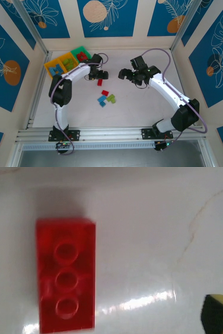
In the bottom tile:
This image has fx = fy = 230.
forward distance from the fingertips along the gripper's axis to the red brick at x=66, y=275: 0.03 m
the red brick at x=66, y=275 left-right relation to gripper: left
